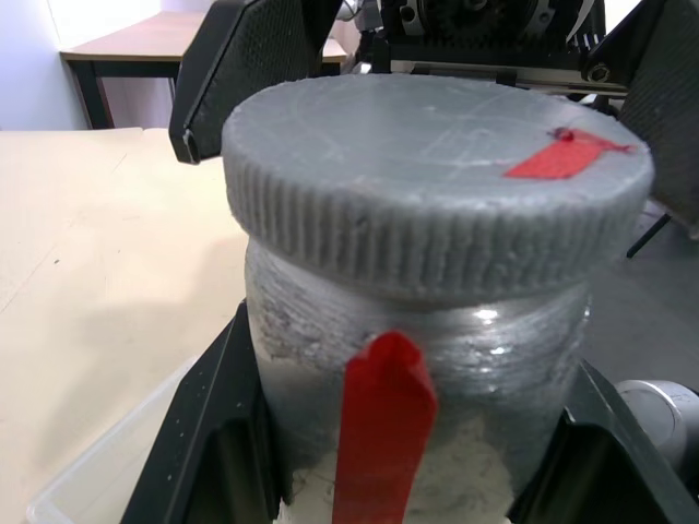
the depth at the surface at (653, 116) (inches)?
3.1

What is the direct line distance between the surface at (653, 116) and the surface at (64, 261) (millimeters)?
444

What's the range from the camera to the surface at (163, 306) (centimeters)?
34.1

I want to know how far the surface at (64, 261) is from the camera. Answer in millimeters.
389

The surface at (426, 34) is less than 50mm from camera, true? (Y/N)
N

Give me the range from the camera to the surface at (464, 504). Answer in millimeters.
60

